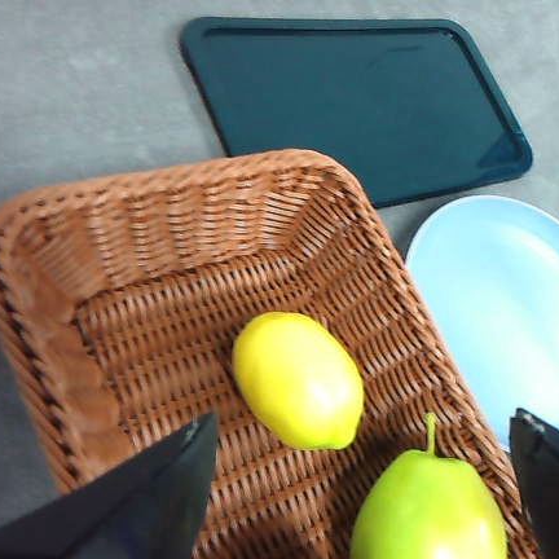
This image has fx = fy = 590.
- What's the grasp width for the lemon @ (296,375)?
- 5.4 cm
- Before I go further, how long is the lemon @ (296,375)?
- 7.7 cm
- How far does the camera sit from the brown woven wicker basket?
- 31.7 cm
